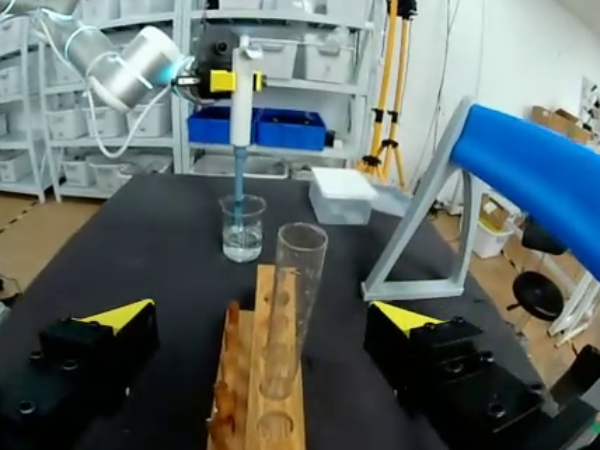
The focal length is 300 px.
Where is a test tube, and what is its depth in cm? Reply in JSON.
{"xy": [300, 297], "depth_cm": 12.7}
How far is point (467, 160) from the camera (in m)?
0.24
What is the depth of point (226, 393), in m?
0.18
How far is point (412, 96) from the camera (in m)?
2.13
